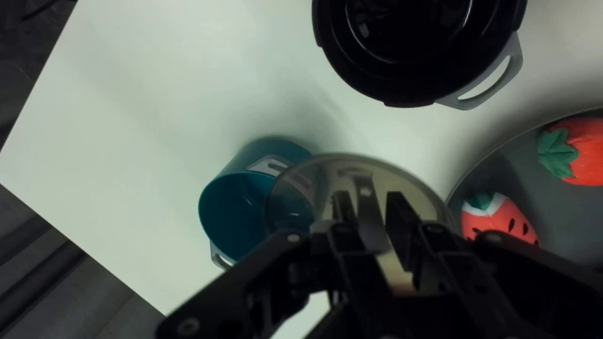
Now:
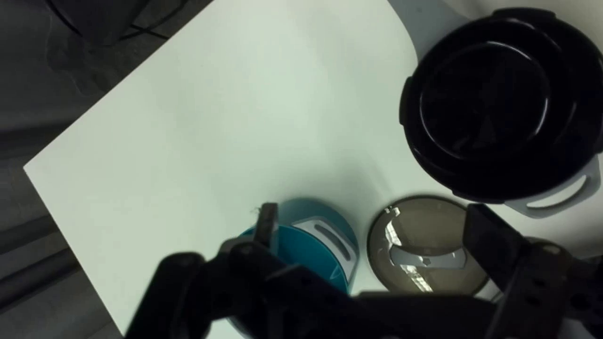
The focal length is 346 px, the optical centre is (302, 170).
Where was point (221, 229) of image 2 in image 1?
[195, 189]
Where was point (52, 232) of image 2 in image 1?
[47, 229]
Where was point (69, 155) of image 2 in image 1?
[24, 153]
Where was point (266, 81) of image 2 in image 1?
[189, 29]
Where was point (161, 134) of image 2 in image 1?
[105, 111]
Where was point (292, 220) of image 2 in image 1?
[247, 164]
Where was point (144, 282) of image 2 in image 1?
[141, 252]
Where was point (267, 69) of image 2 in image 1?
[186, 16]
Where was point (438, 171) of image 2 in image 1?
[371, 80]
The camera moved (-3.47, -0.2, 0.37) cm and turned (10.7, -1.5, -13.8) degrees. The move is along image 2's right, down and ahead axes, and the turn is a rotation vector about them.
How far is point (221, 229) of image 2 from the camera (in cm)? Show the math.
In image 1: (195, 189)
Lens distortion: small
Without the rotation = (195, 189) rotated by (-10.7, 1.5, 13.8) degrees = (193, 228)
Parallax in x = 193 - 221 = -28 px
Pixels from centre = 193 - 302 = -109 px
Depth = (focal length * move right - pixels from centre * move ahead) / parallax = (346 * (-3.47) - (-109) * 0.37) / (-28) = (-1200.62 - (-40.33)) / (-28) = -1160.29 / (-28) = 41.4 cm
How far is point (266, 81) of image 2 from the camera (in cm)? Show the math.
In image 1: (189, 29)
Lens distortion: small
Without the rotation = (189, 29) rotated by (-10.7, 1.5, 13.8) degrees = (232, 80)
Parallax in x = 232 - 266 = -34 px
Pixels from centre = 232 - 302 = -70 px
Depth = (focal length * move right - pixels from centre * move ahead) / parallax = (346 * (-3.47) - (-70) * 0.37) / (-34) = (-1200.62 - (-25.9)) / (-34) = -1174.72 / (-34) = 34.6 cm
